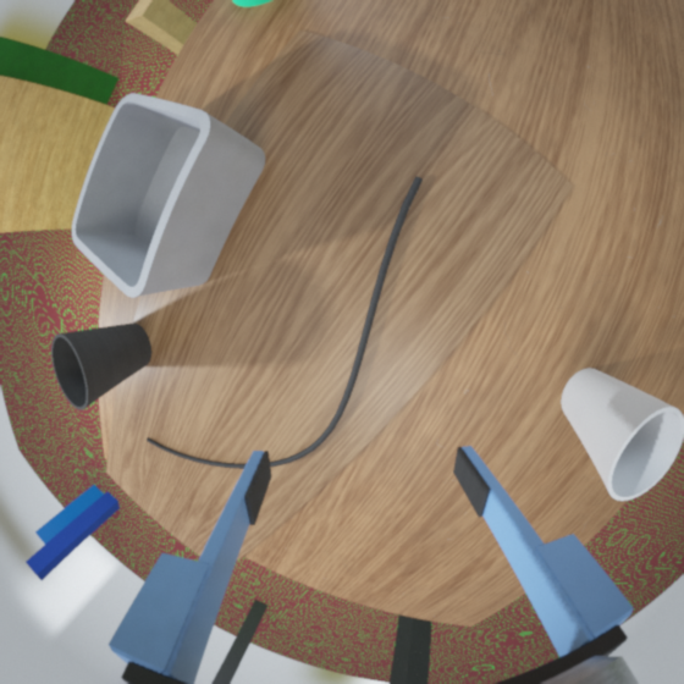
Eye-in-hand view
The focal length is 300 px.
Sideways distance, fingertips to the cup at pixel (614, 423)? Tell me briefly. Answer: Approximately 6.3 inches right.
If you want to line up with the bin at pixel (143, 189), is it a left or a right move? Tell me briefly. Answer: I'd say left.
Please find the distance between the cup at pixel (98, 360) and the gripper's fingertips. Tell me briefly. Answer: 9.7 inches, roughly.
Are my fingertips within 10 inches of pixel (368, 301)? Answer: yep
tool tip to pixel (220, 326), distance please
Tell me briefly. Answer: About 7.6 inches from pixel (220, 326).
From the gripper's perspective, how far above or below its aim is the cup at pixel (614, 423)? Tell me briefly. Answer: You need 0.2 inches up.
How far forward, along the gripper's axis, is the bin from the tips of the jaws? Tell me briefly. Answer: Approximately 5.5 inches.
